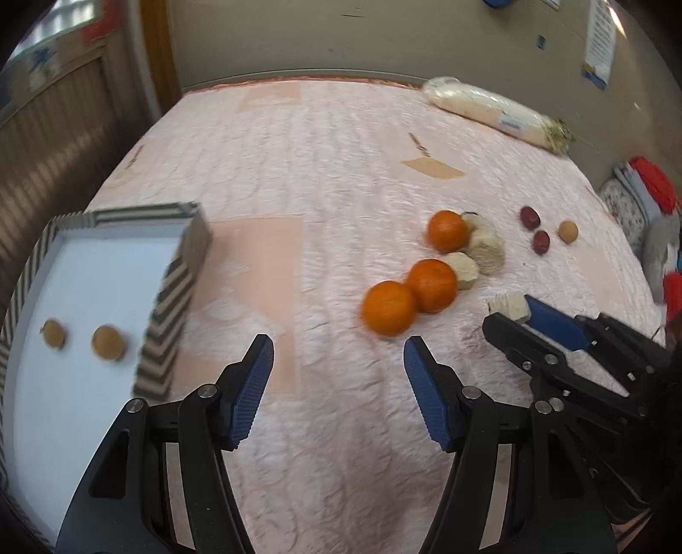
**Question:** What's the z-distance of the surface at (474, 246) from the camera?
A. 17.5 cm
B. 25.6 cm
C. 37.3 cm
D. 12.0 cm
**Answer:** A

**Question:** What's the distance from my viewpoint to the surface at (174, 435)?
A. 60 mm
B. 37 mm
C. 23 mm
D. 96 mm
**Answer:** A

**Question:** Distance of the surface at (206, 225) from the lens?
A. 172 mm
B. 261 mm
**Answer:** A

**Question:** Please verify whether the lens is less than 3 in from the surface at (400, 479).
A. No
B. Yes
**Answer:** A

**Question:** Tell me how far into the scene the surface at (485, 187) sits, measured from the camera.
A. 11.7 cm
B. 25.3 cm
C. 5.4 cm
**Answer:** B

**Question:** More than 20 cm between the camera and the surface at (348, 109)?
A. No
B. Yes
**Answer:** B

